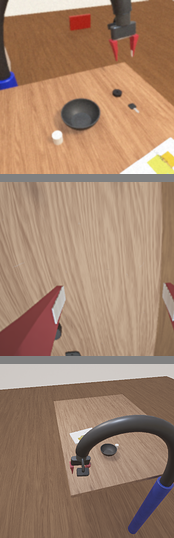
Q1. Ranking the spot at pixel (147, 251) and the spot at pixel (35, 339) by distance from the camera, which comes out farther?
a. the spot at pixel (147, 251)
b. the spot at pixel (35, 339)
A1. a

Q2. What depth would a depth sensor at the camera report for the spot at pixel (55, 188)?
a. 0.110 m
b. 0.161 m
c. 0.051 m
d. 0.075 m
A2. b

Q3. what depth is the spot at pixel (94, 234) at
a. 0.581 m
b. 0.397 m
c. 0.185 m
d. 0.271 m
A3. c

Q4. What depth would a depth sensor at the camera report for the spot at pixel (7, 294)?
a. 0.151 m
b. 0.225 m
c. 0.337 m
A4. b

